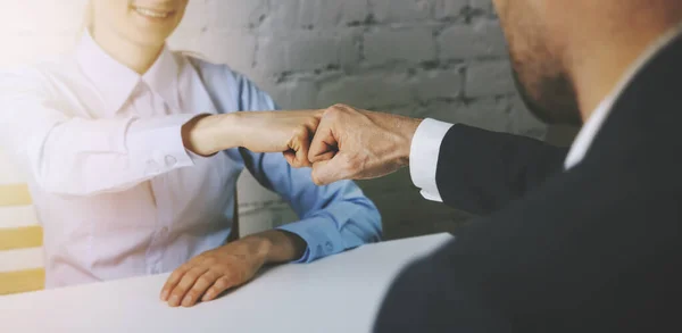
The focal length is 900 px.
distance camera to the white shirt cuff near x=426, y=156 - 1.27 meters
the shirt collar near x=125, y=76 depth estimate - 1.27 meters
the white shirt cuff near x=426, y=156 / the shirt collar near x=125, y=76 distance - 0.44 meters
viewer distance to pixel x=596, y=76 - 0.93 meters
